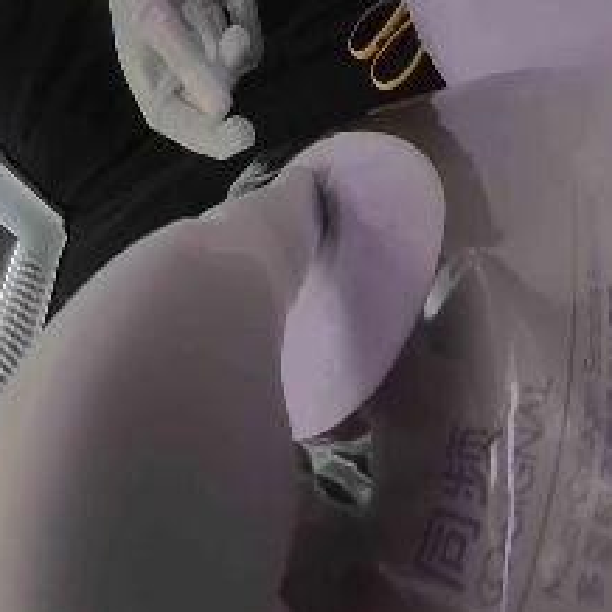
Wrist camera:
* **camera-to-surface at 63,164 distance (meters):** 1.36
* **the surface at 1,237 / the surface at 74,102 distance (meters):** 0.59
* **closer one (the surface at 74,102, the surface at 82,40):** surface at 82,40
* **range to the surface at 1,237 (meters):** 1.25
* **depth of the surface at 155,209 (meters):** 1.22
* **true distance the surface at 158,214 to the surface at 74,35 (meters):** 0.59
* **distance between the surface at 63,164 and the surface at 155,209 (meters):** 0.58
